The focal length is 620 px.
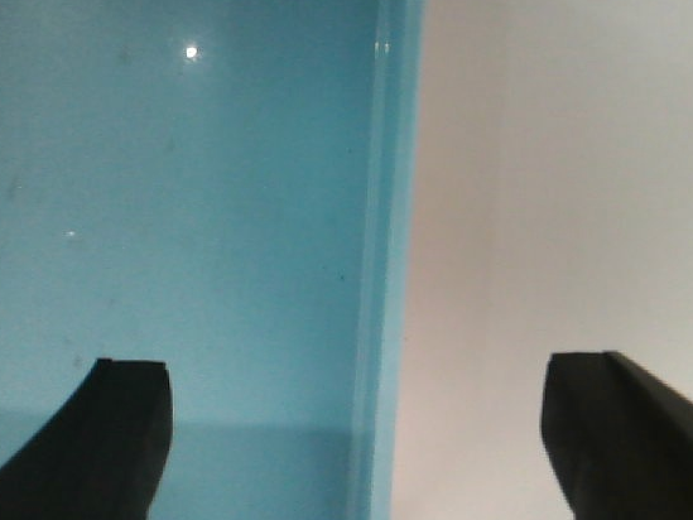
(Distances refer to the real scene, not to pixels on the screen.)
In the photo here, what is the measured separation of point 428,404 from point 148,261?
5.26 inches

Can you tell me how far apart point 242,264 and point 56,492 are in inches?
7.23

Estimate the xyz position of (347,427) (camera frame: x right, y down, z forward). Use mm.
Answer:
(1, 71, 270)

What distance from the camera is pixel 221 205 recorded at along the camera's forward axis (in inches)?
10.33

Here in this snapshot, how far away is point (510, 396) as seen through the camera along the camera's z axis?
0.268m

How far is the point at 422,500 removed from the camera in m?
0.273

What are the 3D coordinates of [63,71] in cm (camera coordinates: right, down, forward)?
(-12.0, -8.1, 26.8)

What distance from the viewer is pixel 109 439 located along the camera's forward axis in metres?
0.092

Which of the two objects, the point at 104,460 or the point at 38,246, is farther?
the point at 38,246

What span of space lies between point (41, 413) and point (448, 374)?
0.177m

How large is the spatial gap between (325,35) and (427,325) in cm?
13.1

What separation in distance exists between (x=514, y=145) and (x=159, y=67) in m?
0.152

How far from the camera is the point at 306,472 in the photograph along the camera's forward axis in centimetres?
26.8

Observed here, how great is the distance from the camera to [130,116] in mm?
265

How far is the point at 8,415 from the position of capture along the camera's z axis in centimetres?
27.7

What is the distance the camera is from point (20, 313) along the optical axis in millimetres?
271

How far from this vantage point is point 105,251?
0.876 ft

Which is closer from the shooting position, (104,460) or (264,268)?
(104,460)

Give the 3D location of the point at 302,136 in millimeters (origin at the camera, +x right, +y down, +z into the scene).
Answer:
(-19, -52, 262)

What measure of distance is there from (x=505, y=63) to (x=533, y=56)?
0.011 m
